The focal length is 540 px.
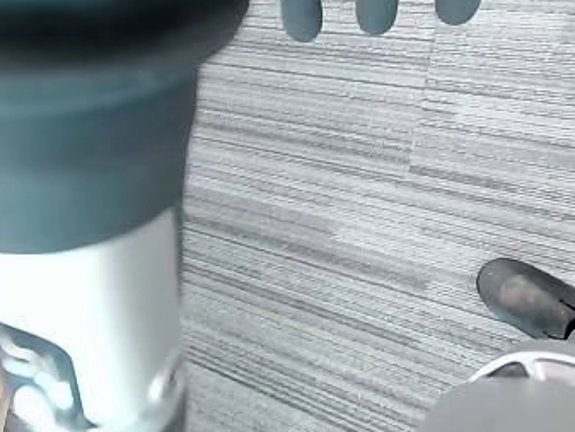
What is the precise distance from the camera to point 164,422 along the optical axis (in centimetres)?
12.0

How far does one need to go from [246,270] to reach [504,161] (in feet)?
1.117

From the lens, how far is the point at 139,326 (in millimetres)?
99

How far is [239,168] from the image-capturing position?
2.346 feet

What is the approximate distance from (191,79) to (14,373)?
66mm

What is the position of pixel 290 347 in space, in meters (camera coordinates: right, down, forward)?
(0.004, 0.163, 0.687)

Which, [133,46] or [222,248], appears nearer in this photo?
[133,46]

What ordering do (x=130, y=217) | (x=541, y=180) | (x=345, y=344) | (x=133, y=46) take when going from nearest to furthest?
(x=133, y=46) < (x=130, y=217) < (x=541, y=180) < (x=345, y=344)

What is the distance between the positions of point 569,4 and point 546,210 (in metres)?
0.220

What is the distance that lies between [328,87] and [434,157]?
157mm

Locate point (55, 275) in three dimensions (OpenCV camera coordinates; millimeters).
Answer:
(-37, 9, 86)

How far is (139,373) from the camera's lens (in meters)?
0.105

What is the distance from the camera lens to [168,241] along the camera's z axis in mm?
95

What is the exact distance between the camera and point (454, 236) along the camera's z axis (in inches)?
23.97

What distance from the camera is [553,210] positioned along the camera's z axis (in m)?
0.573

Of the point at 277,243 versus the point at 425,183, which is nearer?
the point at 425,183

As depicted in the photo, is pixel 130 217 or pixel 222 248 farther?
pixel 222 248

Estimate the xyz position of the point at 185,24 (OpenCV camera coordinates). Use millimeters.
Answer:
(-12, -23, 63)

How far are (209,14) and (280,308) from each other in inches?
25.29

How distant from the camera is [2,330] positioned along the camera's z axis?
0.304 ft

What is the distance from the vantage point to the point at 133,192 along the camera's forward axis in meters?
0.081

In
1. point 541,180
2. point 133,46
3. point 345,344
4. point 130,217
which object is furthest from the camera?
point 345,344

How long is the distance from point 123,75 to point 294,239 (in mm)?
626
